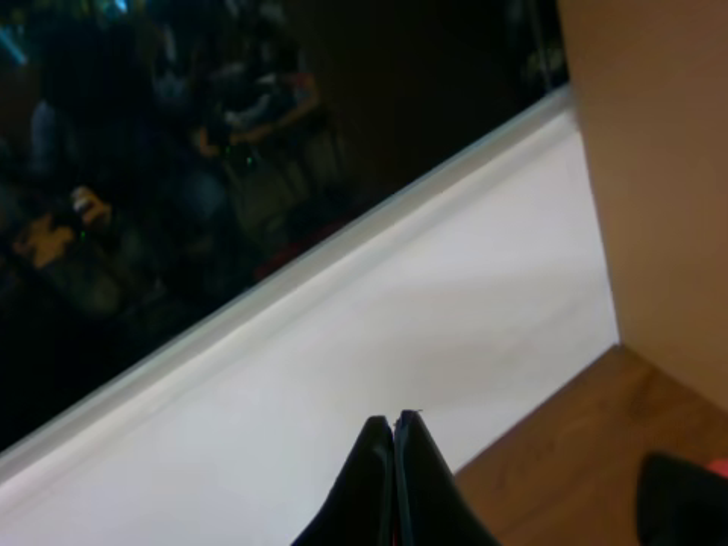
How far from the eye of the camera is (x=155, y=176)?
1072 mm

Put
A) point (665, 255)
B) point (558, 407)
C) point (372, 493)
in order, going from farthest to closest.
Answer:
point (558, 407) > point (665, 255) > point (372, 493)

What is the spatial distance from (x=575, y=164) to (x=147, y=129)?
2.840ft

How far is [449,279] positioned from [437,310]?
3.6 cm

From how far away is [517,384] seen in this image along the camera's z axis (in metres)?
0.63

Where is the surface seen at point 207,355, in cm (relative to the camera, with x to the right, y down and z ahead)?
(-13.8, 7.3, 44.3)

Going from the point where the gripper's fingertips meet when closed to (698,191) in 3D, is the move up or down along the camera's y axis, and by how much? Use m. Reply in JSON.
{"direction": "up", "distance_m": 0.105}

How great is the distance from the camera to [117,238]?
1087mm

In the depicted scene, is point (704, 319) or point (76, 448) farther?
point (704, 319)

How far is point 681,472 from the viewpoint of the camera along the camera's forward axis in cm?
52.0

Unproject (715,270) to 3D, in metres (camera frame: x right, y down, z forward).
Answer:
(0.333, -0.002, 0.446)

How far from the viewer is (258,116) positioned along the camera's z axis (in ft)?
3.62

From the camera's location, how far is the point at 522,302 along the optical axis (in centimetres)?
57.3

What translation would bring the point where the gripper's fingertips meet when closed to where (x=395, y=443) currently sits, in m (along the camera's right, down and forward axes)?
(0.000, -0.007, -0.016)

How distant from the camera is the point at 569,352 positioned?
0.65m

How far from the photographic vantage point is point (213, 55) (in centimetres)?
102.3

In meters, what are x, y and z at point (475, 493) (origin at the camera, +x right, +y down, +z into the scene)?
(0.144, 0.284, 0.625)

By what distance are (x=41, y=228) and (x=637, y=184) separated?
1081 millimetres

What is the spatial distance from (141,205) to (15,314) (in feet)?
1.14

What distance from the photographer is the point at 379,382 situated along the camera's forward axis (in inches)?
20.86

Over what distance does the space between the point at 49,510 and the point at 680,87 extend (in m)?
0.63

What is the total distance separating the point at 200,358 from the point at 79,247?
2.572 feet

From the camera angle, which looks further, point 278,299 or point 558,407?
point 558,407

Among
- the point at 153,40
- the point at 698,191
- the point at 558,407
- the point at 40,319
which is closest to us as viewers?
the point at 698,191

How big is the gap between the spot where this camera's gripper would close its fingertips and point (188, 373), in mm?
384

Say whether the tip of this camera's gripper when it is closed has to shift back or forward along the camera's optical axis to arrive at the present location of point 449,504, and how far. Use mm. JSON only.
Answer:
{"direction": "back", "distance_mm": 35}

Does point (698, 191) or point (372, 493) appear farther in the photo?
point (698, 191)
